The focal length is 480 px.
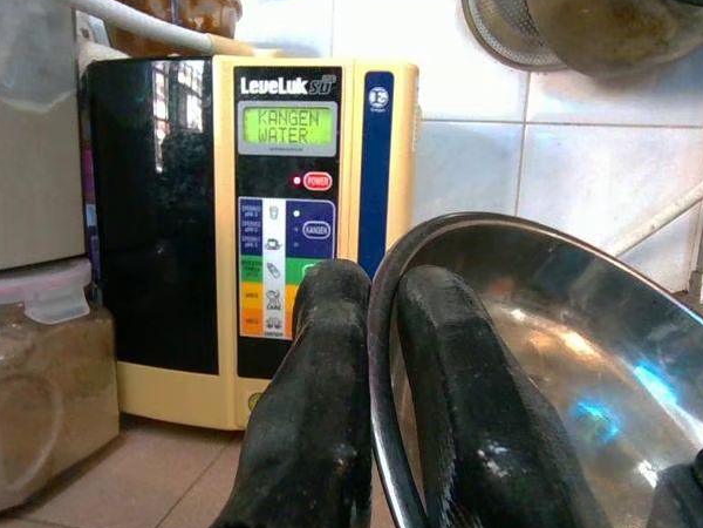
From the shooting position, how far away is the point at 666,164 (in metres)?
0.447

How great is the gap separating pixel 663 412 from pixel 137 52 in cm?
40.2

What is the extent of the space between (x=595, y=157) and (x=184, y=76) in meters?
0.379

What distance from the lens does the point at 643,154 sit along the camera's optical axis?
1.473 ft

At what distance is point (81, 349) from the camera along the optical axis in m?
0.316

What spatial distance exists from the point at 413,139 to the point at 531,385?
27.7 centimetres

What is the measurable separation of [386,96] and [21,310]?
26.3 centimetres

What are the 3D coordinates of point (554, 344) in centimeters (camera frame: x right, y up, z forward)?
(8.3, -3.3, 19.0)

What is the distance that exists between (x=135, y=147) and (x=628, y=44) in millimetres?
376

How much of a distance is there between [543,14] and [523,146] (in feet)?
0.418

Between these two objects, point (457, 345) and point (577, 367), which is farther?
point (577, 367)

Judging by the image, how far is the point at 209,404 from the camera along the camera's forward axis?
35.7cm

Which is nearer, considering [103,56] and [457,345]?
[457,345]

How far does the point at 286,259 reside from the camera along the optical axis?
332mm

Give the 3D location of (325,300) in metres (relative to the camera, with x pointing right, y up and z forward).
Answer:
(-0.005, -0.007, 0.087)

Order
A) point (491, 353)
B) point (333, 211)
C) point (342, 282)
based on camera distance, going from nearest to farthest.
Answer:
point (491, 353) → point (342, 282) → point (333, 211)

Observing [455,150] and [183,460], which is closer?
[183,460]

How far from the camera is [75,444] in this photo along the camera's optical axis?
317mm

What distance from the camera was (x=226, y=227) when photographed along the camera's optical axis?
13.17 inches

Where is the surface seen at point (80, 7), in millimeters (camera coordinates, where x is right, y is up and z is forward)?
(-160, 152, 278)

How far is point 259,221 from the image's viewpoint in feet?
1.084

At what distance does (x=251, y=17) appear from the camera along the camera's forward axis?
486 millimetres

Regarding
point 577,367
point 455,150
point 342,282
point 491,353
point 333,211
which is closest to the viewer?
point 491,353
